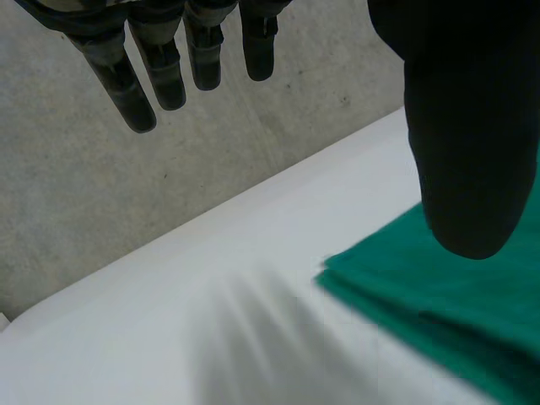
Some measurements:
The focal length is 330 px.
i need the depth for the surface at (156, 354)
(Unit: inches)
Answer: 11.3 in
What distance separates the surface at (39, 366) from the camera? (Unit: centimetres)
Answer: 36.6 cm
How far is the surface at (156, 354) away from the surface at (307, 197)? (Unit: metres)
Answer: 0.298 m
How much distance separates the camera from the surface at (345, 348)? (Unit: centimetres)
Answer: 21.2 cm
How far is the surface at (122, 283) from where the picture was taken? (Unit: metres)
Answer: 0.494 m
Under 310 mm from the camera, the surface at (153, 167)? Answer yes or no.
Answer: no
